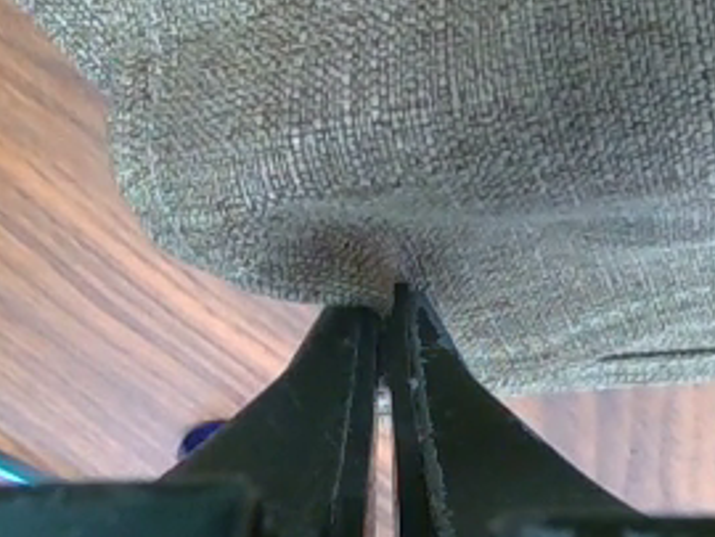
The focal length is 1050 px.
Depth reading at pixel (x=205, y=376)? I need it in m. Roughly is fine. Number only.
0.22
Depth reading at pixel (x=470, y=212)? I need it in m. Roughly is fine. Number only.
0.13
Depth reading at pixel (x=684, y=80)? I need it in m. Roughly is fine. Number only.
0.11
Depth reading at pixel (x=289, y=112)? I need it in m. Roughly is fine. Number only.
0.12
Depth reading at pixel (x=557, y=183)? I need it in m. Roughly is fine. Number only.
0.12
Depth reading at pixel (x=705, y=85)? I need it in m. Roughly is fine. Number only.
0.11
